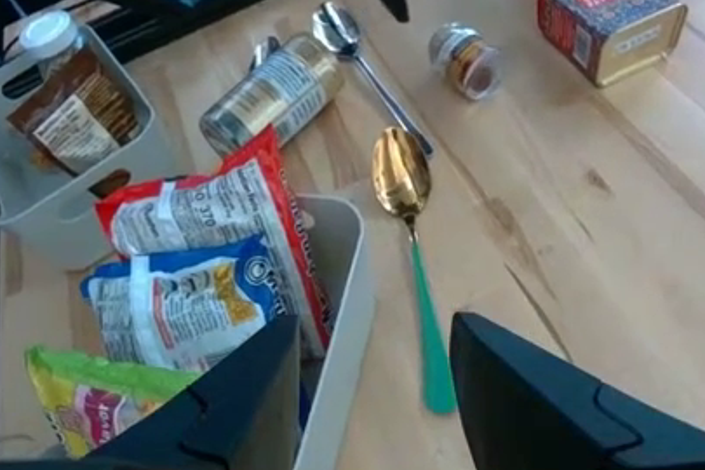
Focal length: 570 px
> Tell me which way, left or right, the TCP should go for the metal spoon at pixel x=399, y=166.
right
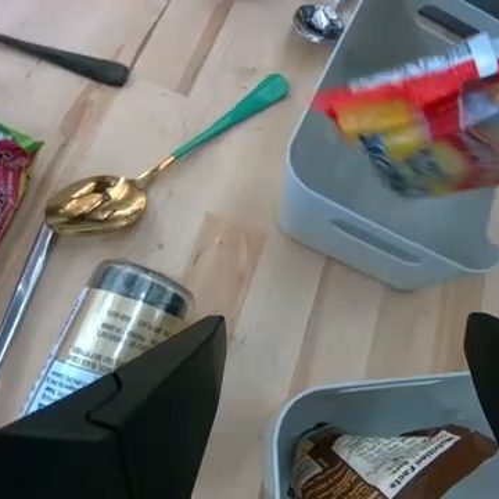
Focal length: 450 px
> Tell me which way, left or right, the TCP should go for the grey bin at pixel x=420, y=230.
right
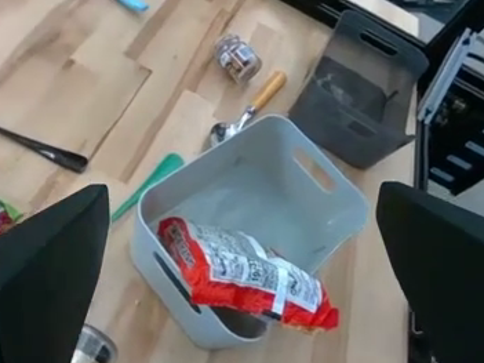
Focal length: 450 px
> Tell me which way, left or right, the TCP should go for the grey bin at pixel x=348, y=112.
right
